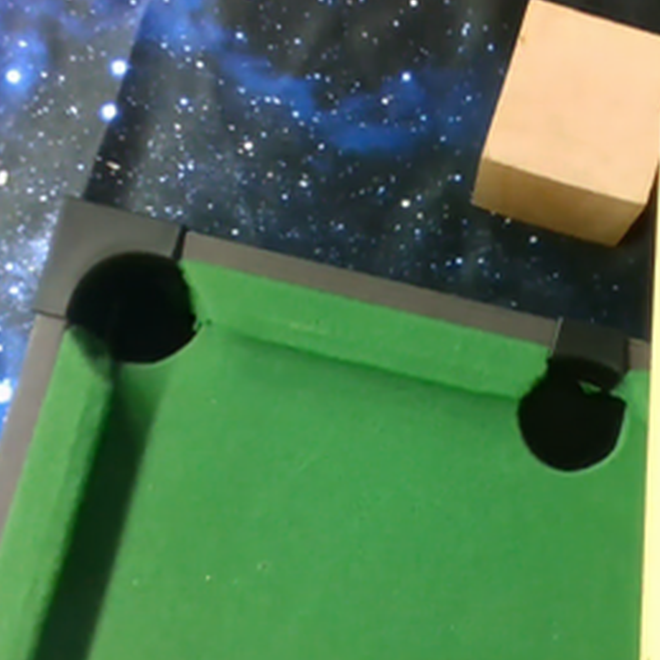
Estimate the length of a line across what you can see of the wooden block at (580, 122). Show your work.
Real span ≈ 7.5 cm
Edge pixels: (550, 227), (610, 24)
Span in pixels = √((610 - 550)² + (227 - 24)²) = 212 px
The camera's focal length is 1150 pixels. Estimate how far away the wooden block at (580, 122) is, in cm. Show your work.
Depth = focal length · real span / span in pixels = 1150 · 7.5 / 212 = 40.7 cm
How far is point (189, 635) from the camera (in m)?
0.362
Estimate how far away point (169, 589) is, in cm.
36.4
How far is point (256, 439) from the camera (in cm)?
37.1
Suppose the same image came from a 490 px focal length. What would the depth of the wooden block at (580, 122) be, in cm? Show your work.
Depth = focal length · real span / span in pixels = 490 · 7.5 / 212 = 17.3 cm
